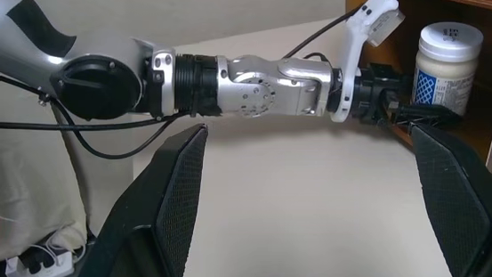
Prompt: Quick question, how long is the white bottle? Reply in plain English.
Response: The estimated length of the white bottle is 7.5 centimeters.

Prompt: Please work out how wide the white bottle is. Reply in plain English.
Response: The white bottle has a width of 4.8 centimeters.

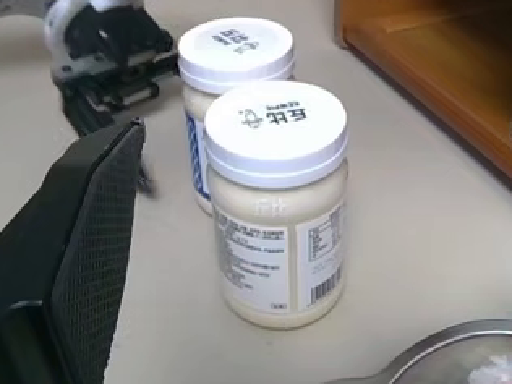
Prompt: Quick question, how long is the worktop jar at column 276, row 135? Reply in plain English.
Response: The estimated length of the worktop jar at column 276, row 135 is 9.6 centimeters.

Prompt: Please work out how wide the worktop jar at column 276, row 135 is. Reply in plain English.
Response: The worktop jar at column 276, row 135 has a width of 4.8 centimeters.

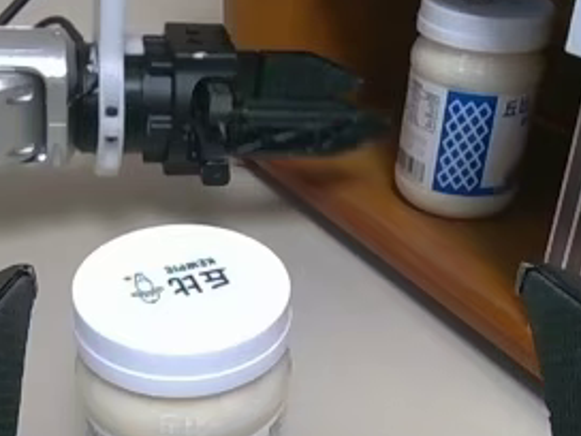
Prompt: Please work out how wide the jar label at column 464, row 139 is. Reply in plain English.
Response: The jar label at column 464, row 139 has a width of 4.7 centimeters.

